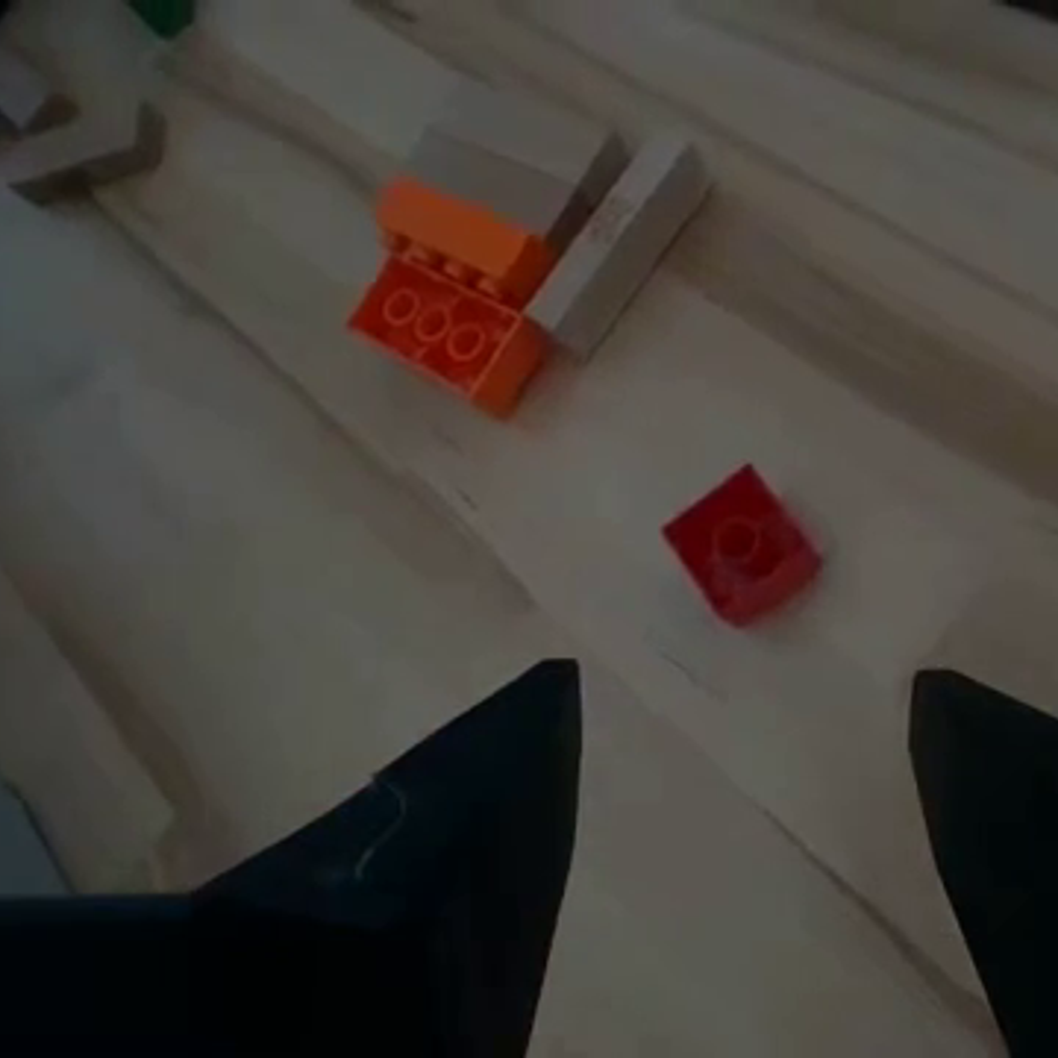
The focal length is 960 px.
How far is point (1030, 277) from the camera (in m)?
0.279
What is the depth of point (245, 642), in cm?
33.7
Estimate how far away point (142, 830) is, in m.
0.330
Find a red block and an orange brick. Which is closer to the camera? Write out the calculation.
Red block: pixel (747, 553), depth ~ 26.3 cm
Orange brick: pixel (433, 221), depth ~ 32.1 cm
Compare the depths: 26.3 < 32.1
Closer: red block
